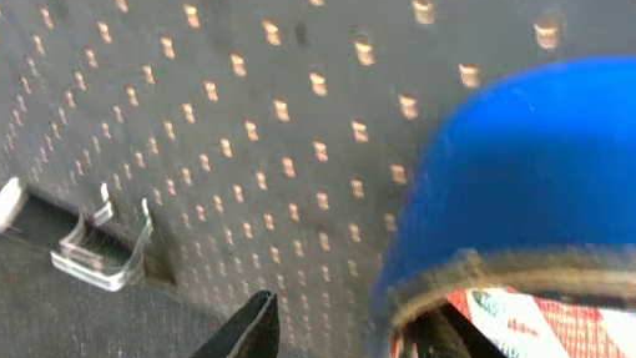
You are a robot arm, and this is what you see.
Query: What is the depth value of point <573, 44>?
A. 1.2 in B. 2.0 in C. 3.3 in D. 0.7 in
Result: C
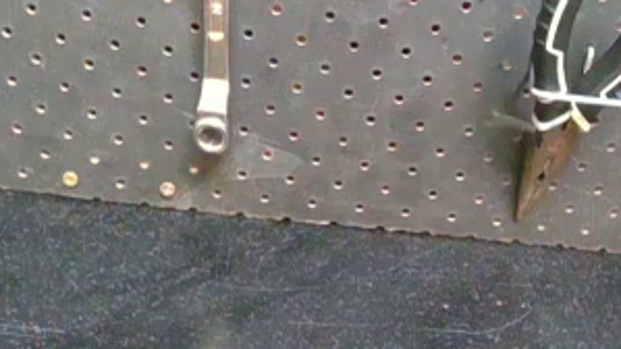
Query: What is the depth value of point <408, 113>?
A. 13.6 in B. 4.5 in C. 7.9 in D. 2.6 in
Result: A
